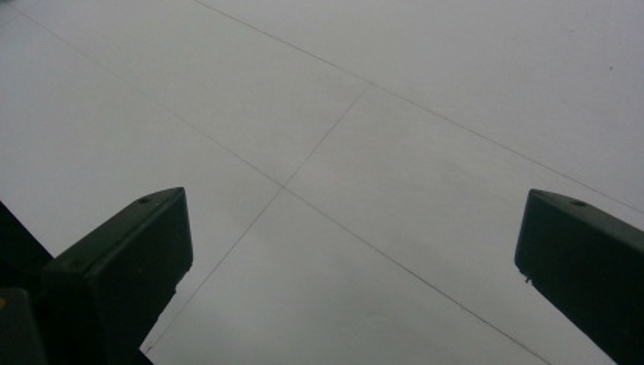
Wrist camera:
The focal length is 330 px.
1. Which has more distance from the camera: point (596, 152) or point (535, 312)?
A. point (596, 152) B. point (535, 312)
A.
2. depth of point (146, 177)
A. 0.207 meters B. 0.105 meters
A.
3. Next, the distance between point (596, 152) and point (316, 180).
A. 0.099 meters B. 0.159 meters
B.
